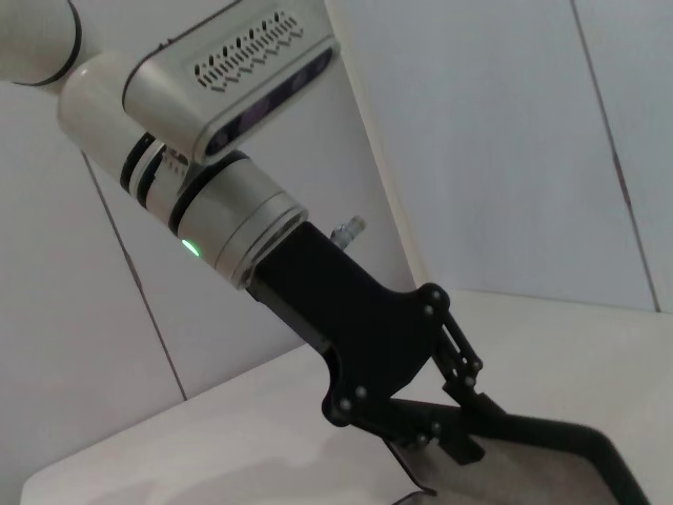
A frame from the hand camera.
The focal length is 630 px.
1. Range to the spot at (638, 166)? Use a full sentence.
As far as I can tell, the spot at (638, 166) is 22.1 inches from the camera.
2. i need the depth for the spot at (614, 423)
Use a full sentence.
As far as I can tell, the spot at (614, 423) is 18.2 inches from the camera.
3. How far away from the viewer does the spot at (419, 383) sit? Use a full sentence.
The spot at (419, 383) has a depth from the camera of 25.2 inches.
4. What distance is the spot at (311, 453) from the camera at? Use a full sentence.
The distance from the camera to the spot at (311, 453) is 22.3 inches.
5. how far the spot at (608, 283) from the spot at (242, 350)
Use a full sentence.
distance from the spot at (608, 283) to the spot at (242, 350) is roughly 18.3 inches
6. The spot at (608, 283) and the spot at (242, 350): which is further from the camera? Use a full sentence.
Of the spot at (608, 283) and the spot at (242, 350), the more distant from the viewpoint is the spot at (242, 350).
